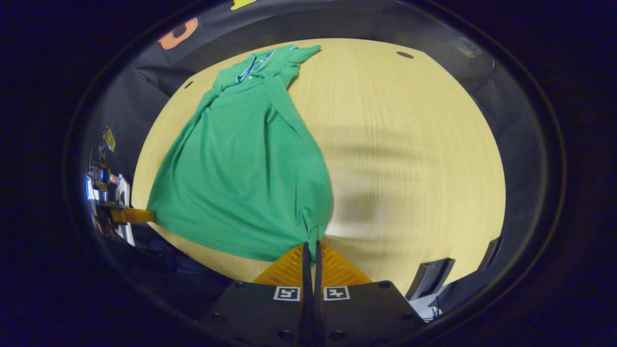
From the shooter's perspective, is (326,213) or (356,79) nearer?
(326,213)

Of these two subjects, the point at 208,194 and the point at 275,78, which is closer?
the point at 208,194

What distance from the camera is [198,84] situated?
36.0 centimetres

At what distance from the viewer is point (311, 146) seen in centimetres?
18.6

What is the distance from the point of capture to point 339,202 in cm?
16.7

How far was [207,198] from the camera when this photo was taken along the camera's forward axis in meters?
0.19

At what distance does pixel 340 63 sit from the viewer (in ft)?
0.79

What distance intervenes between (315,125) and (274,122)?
0.203 feet

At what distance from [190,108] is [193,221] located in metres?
0.36

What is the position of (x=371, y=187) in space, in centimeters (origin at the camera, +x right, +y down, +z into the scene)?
(7.0, 1.2, 16.5)

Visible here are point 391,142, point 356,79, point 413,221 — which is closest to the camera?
point 413,221

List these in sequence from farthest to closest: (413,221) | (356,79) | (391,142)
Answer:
1. (356,79)
2. (391,142)
3. (413,221)

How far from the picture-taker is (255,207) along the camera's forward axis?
176mm

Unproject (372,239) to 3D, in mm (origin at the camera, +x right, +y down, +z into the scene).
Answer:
(70, 79, 150)

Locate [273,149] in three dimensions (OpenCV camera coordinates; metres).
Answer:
(-0.048, -0.042, 0.196)

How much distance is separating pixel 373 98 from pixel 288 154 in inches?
6.54

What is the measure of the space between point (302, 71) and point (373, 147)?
0.24 m

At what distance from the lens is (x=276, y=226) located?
6.54 inches

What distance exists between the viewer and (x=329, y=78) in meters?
0.23

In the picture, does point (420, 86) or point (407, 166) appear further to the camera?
point (420, 86)

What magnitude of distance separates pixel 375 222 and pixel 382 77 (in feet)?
0.93

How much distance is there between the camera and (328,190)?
0.17 m

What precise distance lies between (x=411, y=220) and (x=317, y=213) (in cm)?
11.3
